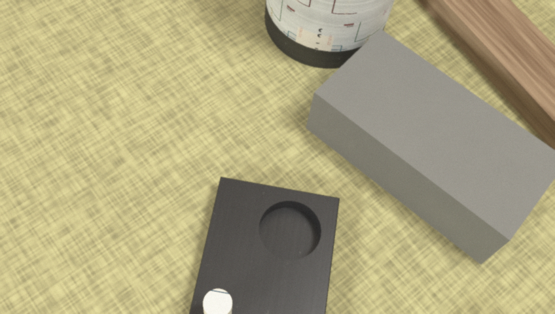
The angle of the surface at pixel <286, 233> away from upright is 90°.
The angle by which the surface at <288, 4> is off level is 90°.
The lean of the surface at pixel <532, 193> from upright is 90°.
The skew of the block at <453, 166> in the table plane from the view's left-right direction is 41°.
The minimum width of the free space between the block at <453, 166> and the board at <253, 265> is 1 inch.
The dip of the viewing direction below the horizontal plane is 62°.
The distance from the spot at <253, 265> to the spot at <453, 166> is 4 inches.
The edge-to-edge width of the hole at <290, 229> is 1 inch.
